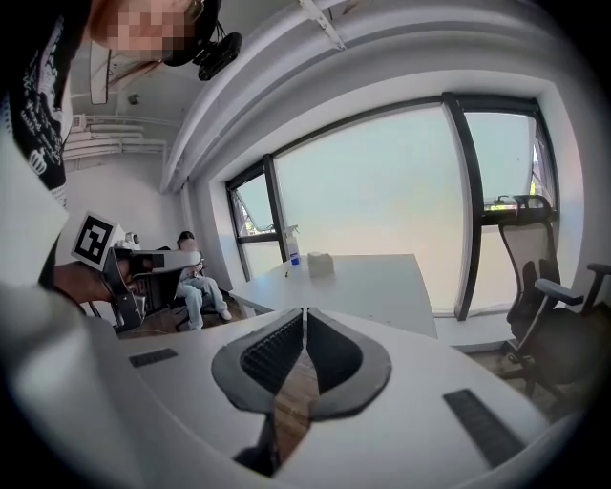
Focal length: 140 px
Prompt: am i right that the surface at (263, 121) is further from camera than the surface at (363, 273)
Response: Yep

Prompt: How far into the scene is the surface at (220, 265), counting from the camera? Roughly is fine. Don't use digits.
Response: Two hundred four centimetres

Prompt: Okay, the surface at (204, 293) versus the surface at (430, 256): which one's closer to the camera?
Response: The surface at (430, 256)

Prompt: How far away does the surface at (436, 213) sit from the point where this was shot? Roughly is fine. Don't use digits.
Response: Seventy-nine centimetres

